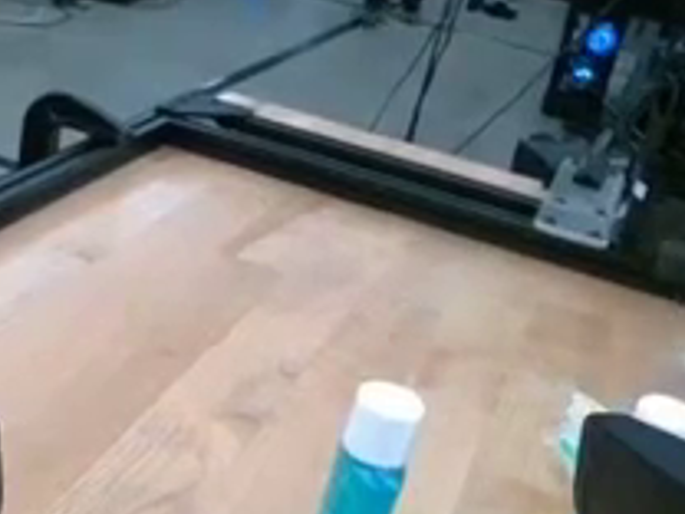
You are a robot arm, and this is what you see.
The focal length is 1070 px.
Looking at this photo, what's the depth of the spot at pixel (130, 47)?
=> about 423.9 centimetres
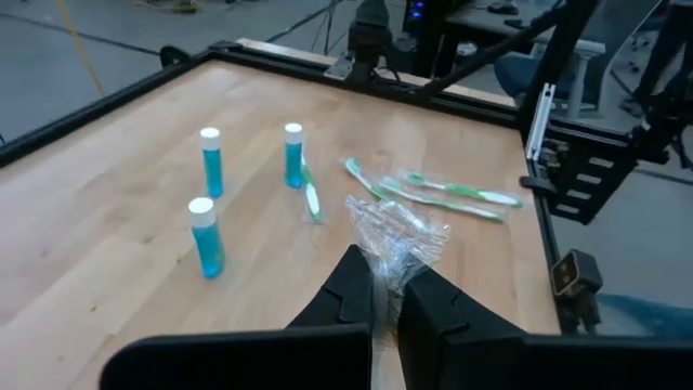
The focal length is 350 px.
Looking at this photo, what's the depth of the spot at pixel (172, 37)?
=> about 320.4 centimetres
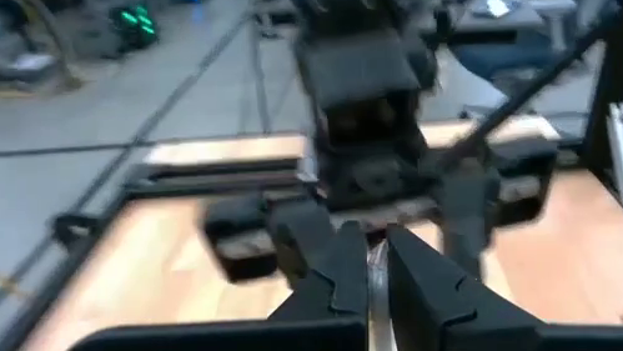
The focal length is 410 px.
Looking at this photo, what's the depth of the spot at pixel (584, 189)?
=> about 54.1 centimetres
